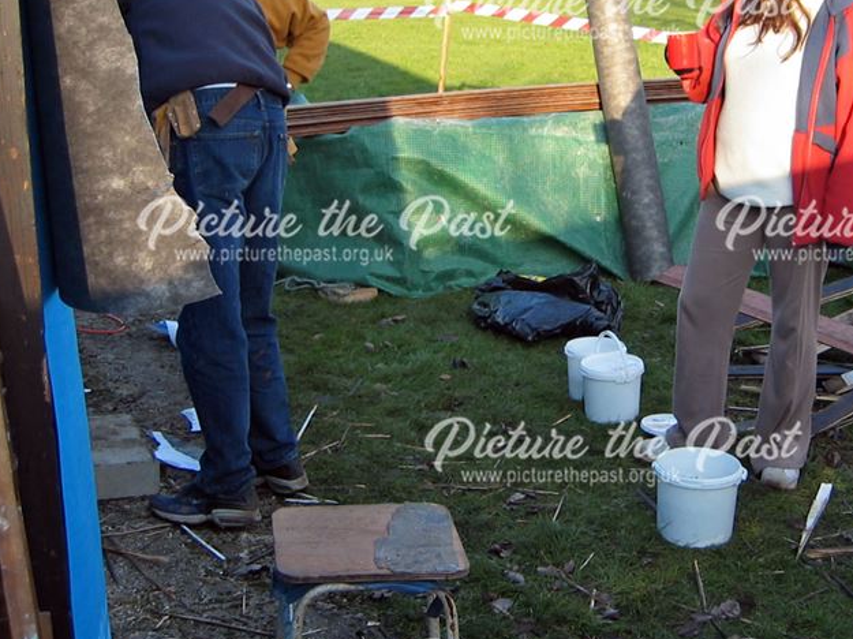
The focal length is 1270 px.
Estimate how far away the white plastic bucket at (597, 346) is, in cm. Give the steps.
Edge pixels: (619, 338), (568, 396)
Actual size: about 34.5 cm
Size in the image = sqrt((619 - 568)^2 + (396 - 338)^2) = 77 px
Distance = focal length * actual size / size in the image = 1270 * 34.5 / 77 = 569.0 cm
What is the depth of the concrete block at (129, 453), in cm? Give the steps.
Edge pixels: (124, 414), (124, 499)
Actual size: about 30.8 cm
Size in the image = 499 - 414 = 85 px
Distance = focal length * actual size / size in the image = 1270 * 30.8 / 85 = 460.2 cm
